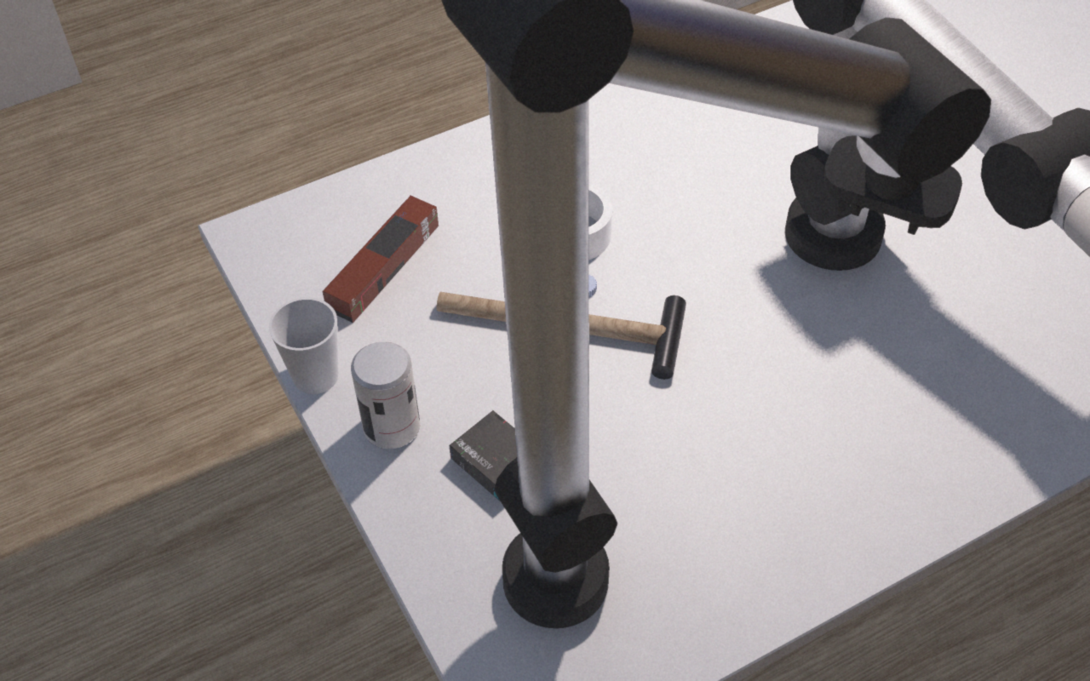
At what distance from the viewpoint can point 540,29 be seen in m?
0.767

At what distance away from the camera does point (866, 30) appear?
98.8 centimetres

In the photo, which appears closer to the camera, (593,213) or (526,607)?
(526,607)

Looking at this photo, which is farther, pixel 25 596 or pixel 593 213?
pixel 25 596

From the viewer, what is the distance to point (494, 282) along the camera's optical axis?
1.671m

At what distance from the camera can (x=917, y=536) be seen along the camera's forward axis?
1.439 meters

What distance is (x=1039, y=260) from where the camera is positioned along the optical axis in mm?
1685

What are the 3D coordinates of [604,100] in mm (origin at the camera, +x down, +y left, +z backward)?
(-341, -84, -1881)

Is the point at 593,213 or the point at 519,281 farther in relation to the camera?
the point at 593,213

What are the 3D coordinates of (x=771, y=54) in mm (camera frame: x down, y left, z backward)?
(-191, -151, -884)

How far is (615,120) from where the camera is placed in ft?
6.083

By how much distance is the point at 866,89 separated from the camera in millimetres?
934

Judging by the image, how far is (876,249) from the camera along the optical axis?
1674 millimetres

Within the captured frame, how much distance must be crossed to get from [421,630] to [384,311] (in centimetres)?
43.6

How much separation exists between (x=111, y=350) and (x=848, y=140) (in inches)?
66.76

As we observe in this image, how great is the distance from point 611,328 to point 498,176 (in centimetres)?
69.9

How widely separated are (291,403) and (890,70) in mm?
876

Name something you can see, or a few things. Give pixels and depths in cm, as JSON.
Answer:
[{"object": "box", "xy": [485, 449], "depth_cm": 148.1}, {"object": "cup", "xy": [303, 332], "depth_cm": 156.1}]
